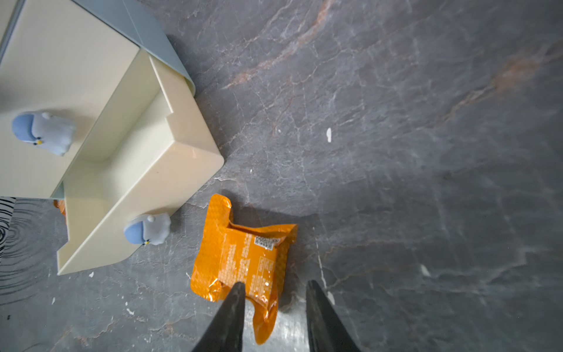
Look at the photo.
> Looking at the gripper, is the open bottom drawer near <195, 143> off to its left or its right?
left
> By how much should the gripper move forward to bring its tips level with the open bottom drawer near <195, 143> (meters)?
0.069
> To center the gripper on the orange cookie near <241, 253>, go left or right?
left
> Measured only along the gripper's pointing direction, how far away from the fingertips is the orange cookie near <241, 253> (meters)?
0.028
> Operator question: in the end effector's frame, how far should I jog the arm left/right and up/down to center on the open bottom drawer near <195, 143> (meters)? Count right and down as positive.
[-0.057, -0.045]
